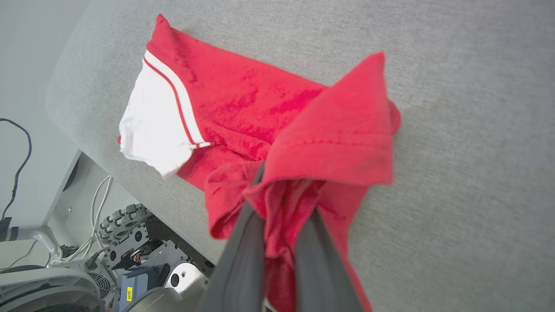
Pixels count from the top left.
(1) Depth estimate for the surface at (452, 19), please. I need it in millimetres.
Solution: 170 mm
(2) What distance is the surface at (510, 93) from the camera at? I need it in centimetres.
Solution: 14.5 cm
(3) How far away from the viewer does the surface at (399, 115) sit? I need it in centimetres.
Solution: 16.7 cm
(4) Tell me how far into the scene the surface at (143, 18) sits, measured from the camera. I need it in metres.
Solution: 0.343 m
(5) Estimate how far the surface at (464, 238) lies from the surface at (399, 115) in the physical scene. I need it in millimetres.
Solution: 99 mm
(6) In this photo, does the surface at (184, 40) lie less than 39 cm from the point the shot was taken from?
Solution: Yes
